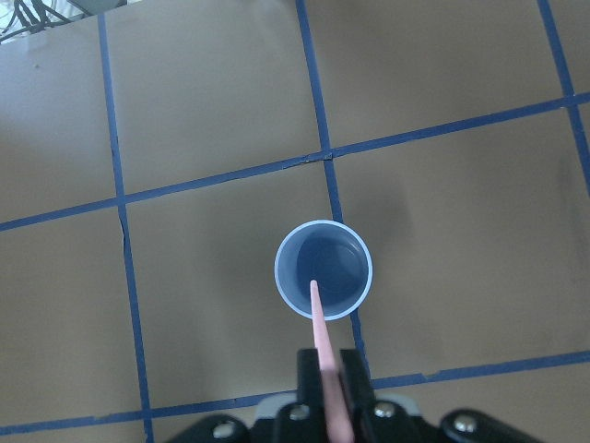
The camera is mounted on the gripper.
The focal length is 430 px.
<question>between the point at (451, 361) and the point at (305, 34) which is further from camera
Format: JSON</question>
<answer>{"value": "point at (305, 34)"}</answer>
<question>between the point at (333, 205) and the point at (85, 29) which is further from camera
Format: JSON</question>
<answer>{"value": "point at (85, 29)"}</answer>
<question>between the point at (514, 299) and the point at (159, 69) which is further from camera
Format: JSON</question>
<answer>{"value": "point at (159, 69)"}</answer>
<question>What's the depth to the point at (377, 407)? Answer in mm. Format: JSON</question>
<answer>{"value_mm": 114}</answer>
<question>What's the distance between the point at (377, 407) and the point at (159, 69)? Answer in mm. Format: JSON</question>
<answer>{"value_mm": 487}</answer>
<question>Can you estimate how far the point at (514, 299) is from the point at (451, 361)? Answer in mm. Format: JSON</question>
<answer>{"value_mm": 84}</answer>
